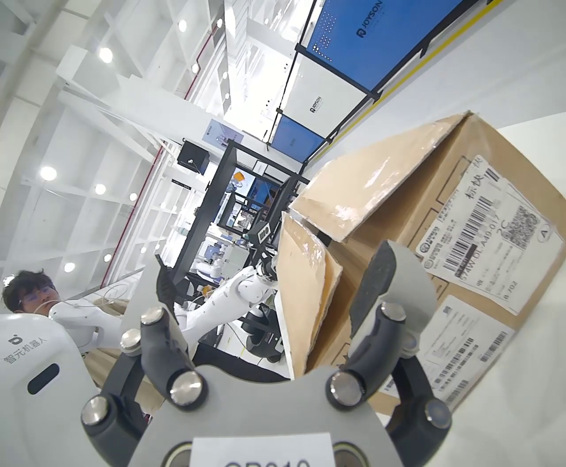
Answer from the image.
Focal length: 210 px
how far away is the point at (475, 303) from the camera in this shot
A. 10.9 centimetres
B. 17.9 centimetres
B
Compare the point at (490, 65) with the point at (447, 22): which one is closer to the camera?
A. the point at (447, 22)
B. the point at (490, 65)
B
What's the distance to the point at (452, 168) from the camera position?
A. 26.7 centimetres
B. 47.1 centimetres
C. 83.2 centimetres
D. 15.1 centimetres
D
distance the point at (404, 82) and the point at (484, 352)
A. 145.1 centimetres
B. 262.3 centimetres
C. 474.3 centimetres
B
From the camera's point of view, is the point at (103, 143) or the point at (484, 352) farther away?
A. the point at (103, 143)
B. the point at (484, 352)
A
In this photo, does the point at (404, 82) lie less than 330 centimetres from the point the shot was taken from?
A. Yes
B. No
A
